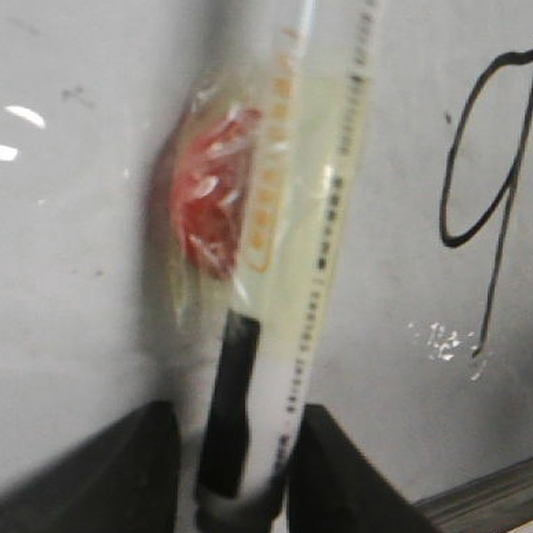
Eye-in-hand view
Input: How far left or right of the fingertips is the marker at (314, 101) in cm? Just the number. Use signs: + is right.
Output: 1.2
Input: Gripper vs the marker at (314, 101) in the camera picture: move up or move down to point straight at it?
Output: up
